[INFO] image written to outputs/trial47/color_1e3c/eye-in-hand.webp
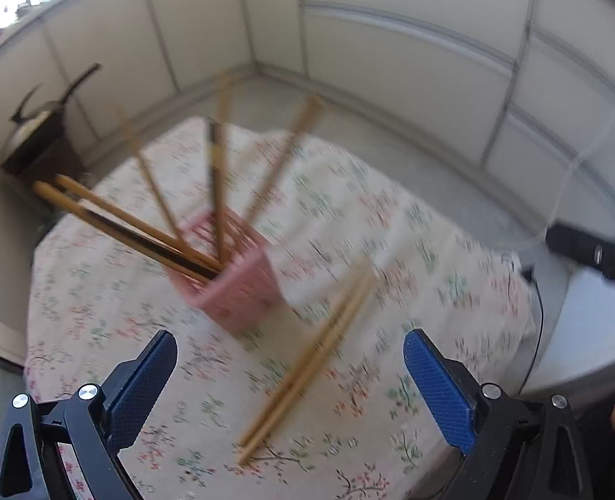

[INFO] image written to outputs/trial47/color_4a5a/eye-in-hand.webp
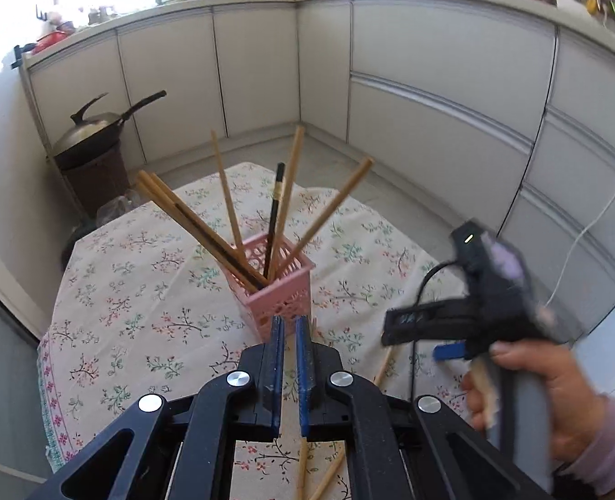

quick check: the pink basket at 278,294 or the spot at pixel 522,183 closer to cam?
the pink basket at 278,294
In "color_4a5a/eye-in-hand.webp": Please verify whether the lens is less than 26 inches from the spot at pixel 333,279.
yep
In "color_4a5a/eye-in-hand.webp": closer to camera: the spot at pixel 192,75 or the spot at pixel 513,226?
the spot at pixel 513,226
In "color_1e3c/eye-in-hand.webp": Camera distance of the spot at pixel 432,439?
7.9 inches
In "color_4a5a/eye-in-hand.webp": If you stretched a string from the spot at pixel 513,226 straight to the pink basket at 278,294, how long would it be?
28.2 inches
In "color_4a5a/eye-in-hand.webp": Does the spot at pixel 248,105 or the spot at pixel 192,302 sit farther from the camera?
the spot at pixel 248,105
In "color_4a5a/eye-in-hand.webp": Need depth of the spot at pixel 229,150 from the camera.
50.4 inches
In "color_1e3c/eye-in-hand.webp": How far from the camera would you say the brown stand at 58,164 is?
23.6 inches
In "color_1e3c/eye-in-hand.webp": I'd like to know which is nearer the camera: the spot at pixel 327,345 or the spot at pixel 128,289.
the spot at pixel 327,345
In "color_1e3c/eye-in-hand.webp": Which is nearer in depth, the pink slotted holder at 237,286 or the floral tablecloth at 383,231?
the pink slotted holder
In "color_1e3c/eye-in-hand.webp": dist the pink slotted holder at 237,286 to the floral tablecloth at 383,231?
7.7 inches
